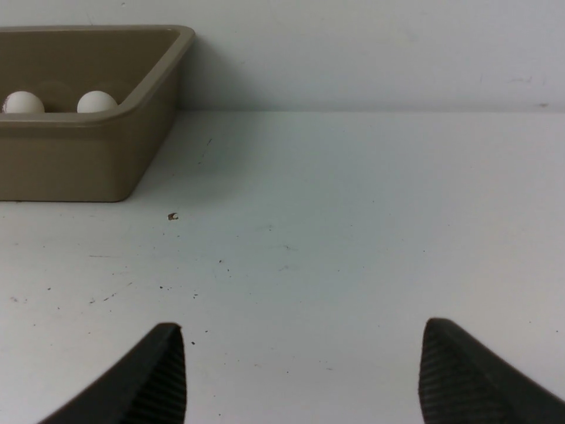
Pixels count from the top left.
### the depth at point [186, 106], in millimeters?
About 619 millimeters

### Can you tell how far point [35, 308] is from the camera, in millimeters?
About 355 millimeters

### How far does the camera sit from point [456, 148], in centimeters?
About 51.4 centimeters

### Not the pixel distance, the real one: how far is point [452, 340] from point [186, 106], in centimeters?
About 55.6 centimeters

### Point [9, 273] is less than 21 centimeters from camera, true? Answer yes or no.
No

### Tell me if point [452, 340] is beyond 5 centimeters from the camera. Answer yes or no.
Yes

